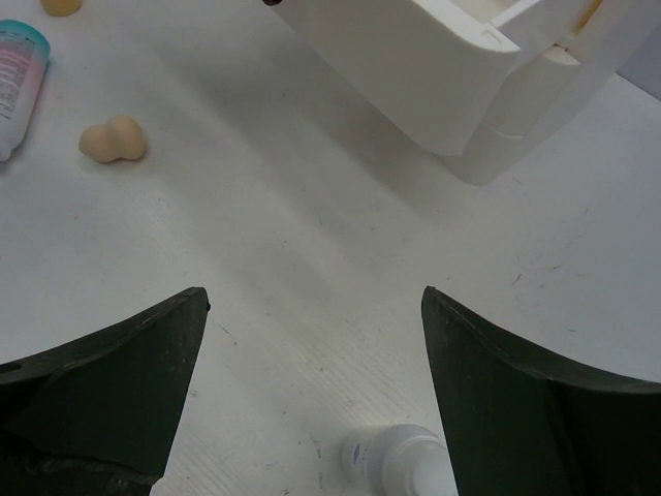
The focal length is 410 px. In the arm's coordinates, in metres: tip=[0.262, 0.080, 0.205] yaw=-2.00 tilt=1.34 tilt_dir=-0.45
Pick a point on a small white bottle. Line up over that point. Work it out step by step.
Small white bottle: pixel (403, 465)
Spot straight below the gripper: (298, 378)
Gap right in the image ≈ 0.042 m
Gap up in the image ≈ -0.056 m
Image right, in the arm's axes = (cos(yaw), sin(yaw)) = (cos(-2.00), sin(-2.00)) = (-0.416, -0.909)
Image up, in the arm's axes = (-sin(yaw), cos(yaw)) = (0.909, -0.416)
Move = gap right × image right + gap up × image up = 0.042 × (-0.416, -0.909) + (-0.056) × (0.909, -0.416) = (-0.068, -0.015) m
New position = tip + move = (0.262, 0.080) + (-0.068, -0.015) = (0.194, 0.065) m
Distance to move = √((-0.068)² + (-0.015)²) = 0.070 m
Already lined up (within 0.02 m)? 0.070 ≥ 0.02, so no
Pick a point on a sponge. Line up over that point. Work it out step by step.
Sponge: pixel (114, 140)
Spot straight below the gripper: (298, 378)
Gap right in the image ≈ -0.173 m
Gap up in the image ≈ 0.195 m
Image right, in the arm's axes = (cos(yaw), sin(yaw)) = (cos(-2.00), sin(-2.00)) = (-0.416, -0.909)
Image up, in the arm's axes = (-sin(yaw), cos(yaw)) = (0.909, -0.416)
Move = gap right × image right + gap up × image up = -0.173 × (-0.416, -0.909) + 0.195 × (0.909, -0.416) = (0.249, 0.076) m
New position = tip + move = (0.262, 0.080) + (0.249, 0.076) = (0.511, 0.156) m
Distance to move = √(0.249² + 0.076²) = 0.260 m
Already lined up (within 0.02 m)? 0.260 ≥ 0.02, so no
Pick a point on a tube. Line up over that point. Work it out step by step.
Tube: pixel (19, 72)
Spot straight below the gripper: (298, 378)
Gap right in the image ≈ -0.272 m
Gap up in the image ≈ 0.263 m
Image right, in the arm's axes = (cos(yaw), sin(yaw)) = (cos(-2.00), sin(-2.00)) = (-0.416, -0.909)
Image up, in the arm's axes = (-sin(yaw), cos(yaw)) = (0.909, -0.416)
Move = gap right × image right + gap up × image up = -0.272 × (-0.416, -0.909) + 0.263 × (0.909, -0.416) = (0.352, 0.138) m
New position = tip + move = (0.262, 0.080) + (0.352, 0.138) = (0.614, 0.218) m
Distance to move = √(0.352² + 0.138²) = 0.378 m
Already lined up (within 0.02 m)? 0.378 ≥ 0.02, so no
